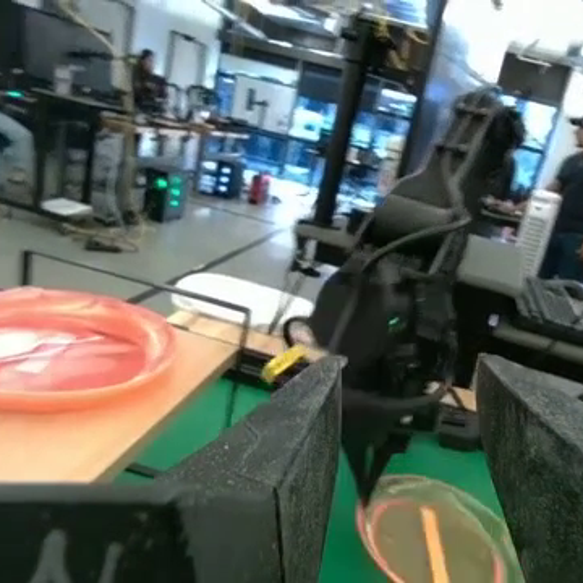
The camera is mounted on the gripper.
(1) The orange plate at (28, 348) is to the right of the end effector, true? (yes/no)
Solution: No.
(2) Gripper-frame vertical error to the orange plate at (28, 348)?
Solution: Down: 89 mm.
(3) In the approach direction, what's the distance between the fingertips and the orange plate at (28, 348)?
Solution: 203 mm.
